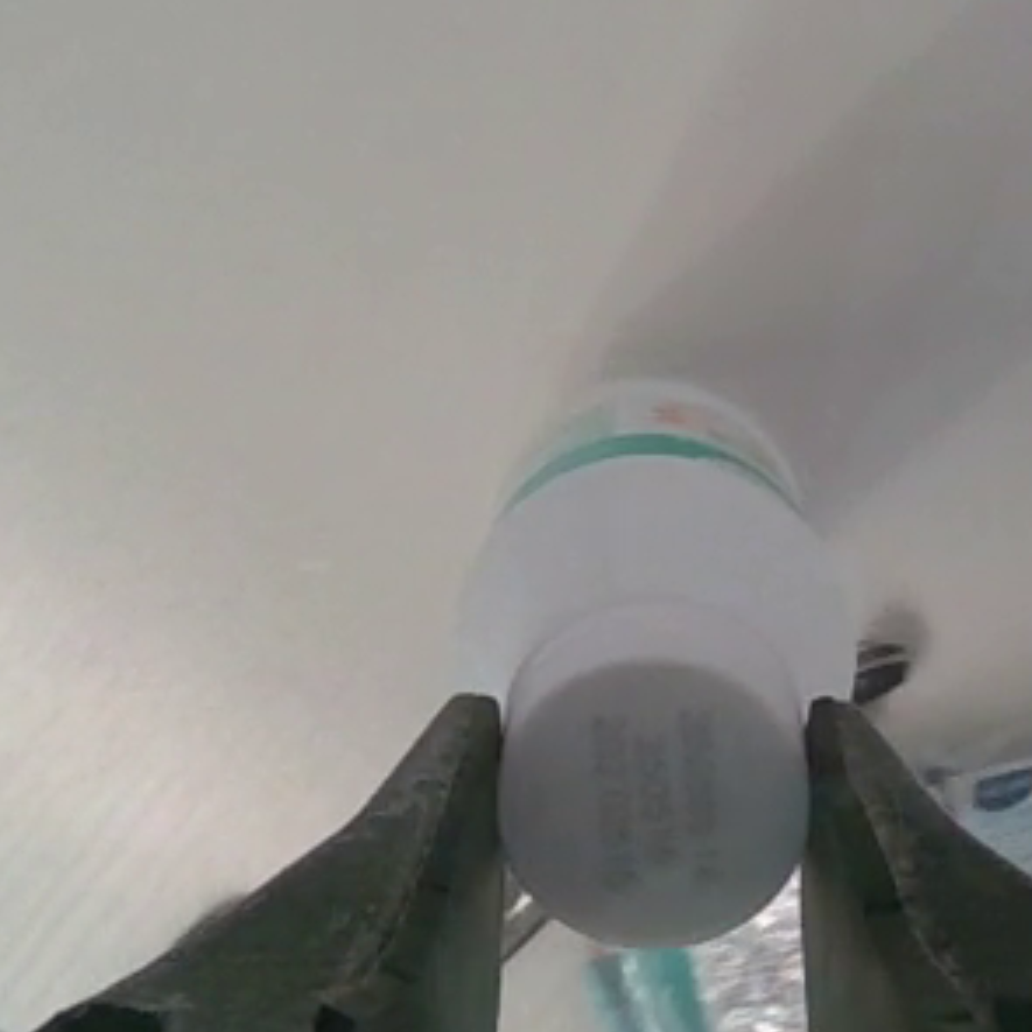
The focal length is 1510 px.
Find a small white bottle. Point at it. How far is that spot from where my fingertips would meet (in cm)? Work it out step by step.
Where the fingertips would meet: at (659, 731), depth: about 14.9 cm
Small white bottle: at (659, 599), depth: about 13.7 cm
Ahead = object depth - fingertip depth = 13.7 - 14.9 = -1.2 cm
Right of the fingertips: about 0.0 cm
Down from the fingertips: about -1.3 cm
Straight-line distance = sqrt(ahead^2 + right^2 + down^2) = sqrt((-1.2)^2 + 0.0^2 + (-1.3)^2) = 1.8 cm
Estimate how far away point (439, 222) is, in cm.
23.0
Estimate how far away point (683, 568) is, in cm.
15.2
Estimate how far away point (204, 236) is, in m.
0.233
